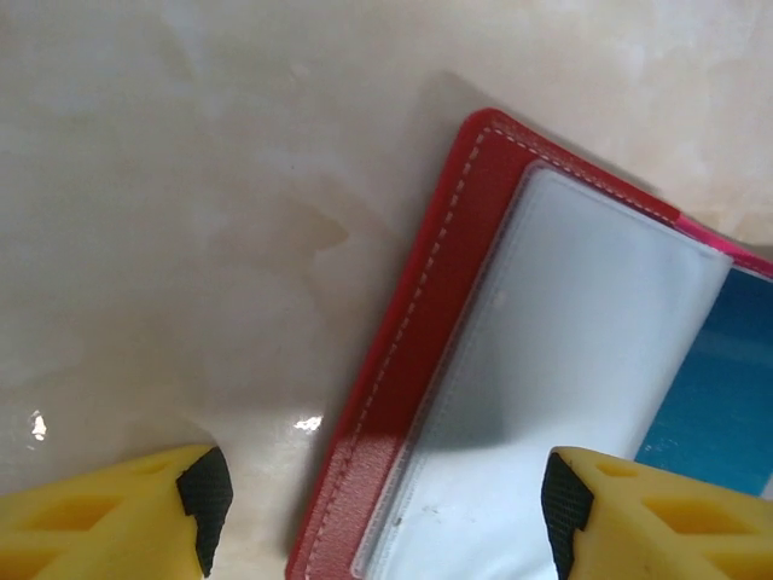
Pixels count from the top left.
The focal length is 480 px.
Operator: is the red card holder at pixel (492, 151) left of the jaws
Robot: No.
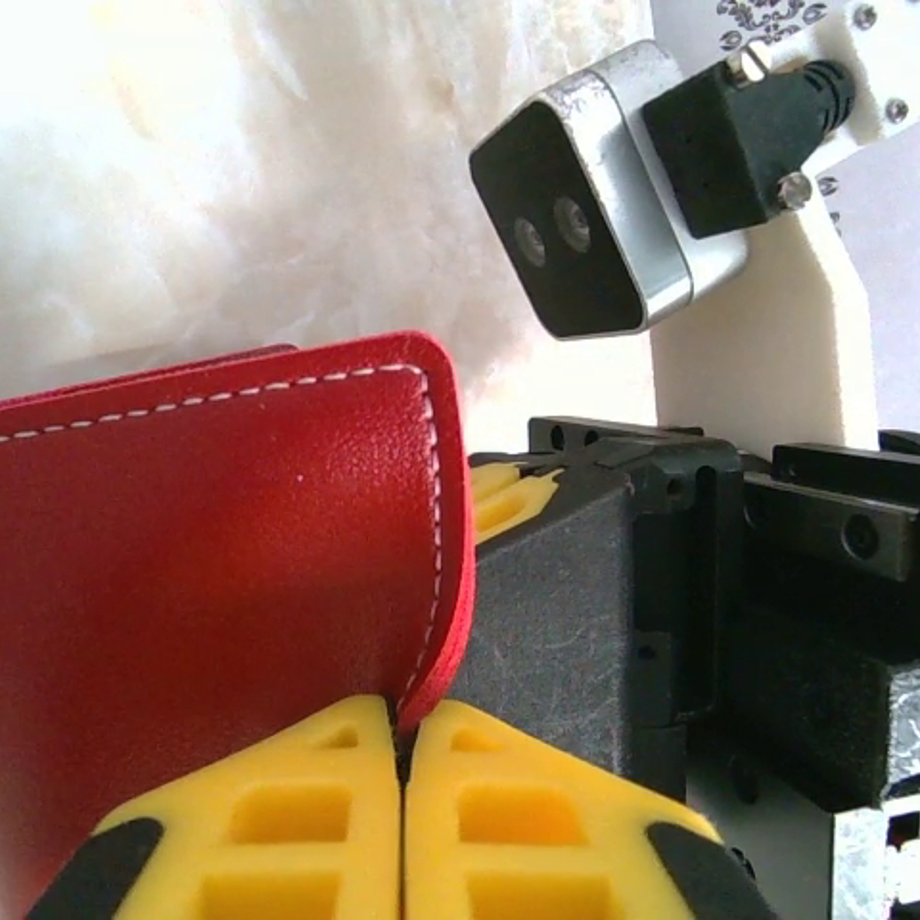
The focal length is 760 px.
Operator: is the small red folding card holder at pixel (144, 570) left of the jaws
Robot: Yes.
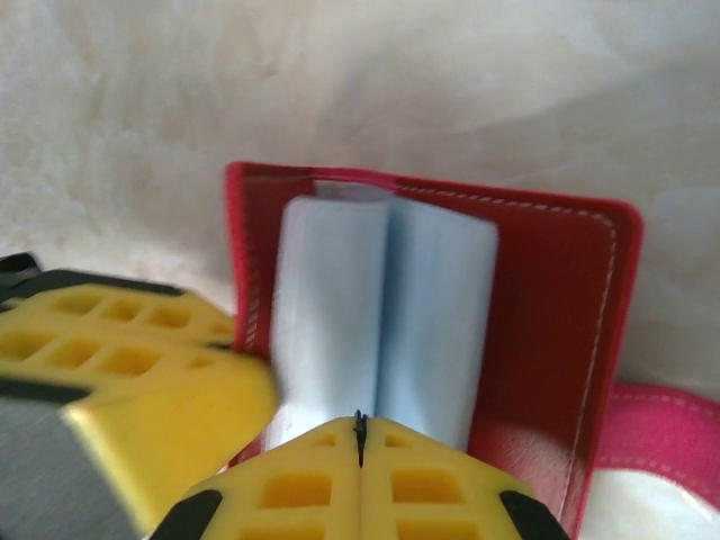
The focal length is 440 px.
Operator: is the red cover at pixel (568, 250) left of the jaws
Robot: No.
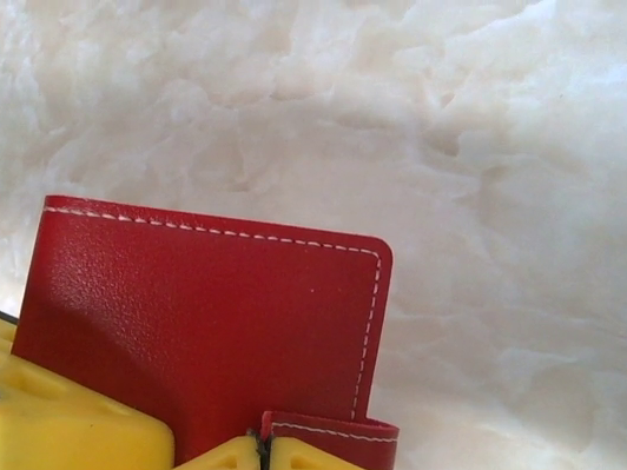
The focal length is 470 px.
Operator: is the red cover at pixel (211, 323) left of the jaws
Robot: Yes.
